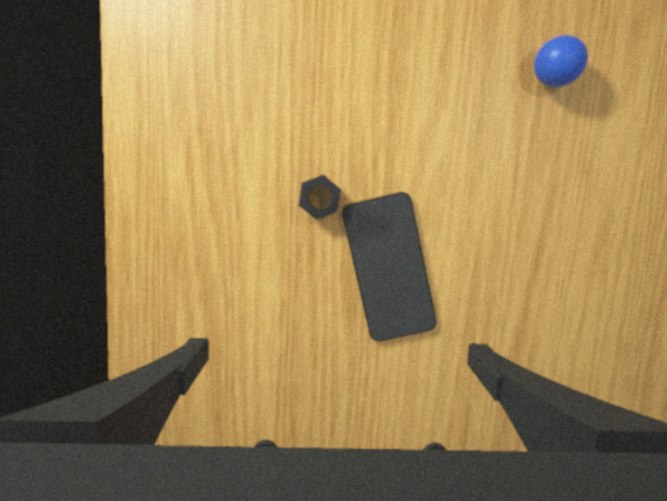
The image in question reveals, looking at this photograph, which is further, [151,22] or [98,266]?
[98,266]

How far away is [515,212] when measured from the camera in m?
0.412

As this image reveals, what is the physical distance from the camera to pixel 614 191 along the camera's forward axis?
40.6cm

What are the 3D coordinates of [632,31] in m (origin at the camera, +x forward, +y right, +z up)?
(0.384, 0.280, 0.204)

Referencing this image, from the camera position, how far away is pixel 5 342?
57.1 centimetres

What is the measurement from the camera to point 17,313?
58.8 centimetres

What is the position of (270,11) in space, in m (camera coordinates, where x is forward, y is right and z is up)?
(0.393, -0.061, 0.230)

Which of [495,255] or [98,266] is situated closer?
[495,255]

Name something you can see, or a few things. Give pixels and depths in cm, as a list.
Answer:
- phone (390, 266): 41.7 cm
- nut (310, 206): 39.9 cm
- ball (560, 61): 35.2 cm

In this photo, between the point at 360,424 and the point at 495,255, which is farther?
the point at 360,424

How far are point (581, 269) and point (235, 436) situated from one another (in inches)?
16.26

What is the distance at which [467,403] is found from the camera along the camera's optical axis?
44.5cm

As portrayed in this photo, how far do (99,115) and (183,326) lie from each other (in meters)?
0.518

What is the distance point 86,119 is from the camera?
28.00 inches

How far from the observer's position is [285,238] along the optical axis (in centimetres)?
42.6

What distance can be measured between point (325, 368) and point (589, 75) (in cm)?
39.3

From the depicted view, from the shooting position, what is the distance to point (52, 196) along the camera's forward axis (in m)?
0.642

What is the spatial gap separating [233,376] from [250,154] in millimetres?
239
